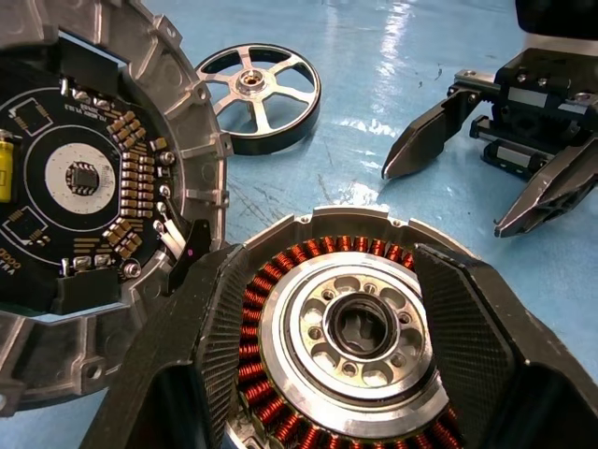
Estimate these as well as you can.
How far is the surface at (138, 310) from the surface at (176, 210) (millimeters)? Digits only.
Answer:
29
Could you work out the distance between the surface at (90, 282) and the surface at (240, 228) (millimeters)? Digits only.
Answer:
95
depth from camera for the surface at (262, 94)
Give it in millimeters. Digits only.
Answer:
217
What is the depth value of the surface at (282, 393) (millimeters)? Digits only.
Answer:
99
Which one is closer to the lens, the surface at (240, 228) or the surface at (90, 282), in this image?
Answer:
surface at (90, 282)
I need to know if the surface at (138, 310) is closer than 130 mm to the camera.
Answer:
Yes
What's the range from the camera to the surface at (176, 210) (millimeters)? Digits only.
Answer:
103
